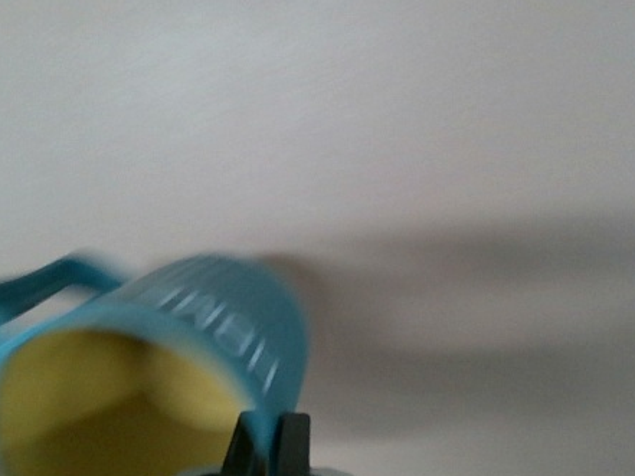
[request] What's the camera depth reading for point (622, 75) (mm)?
[reply] 244mm
[request] Let me know the depth of point (317, 442). Give it in mm.
[reply] 289mm
[request] Camera distance of point (104, 341) (mm)?
[reply] 208mm
[request] What is the depth value of point (575, 450) (mm)?
[reply] 274mm
[request] Say the depth of point (7, 403). Give it in mm.
[reply] 164mm
[request] Tell me the distance between the camera and point (598, 98). Give it in mm.
[reply] 247mm
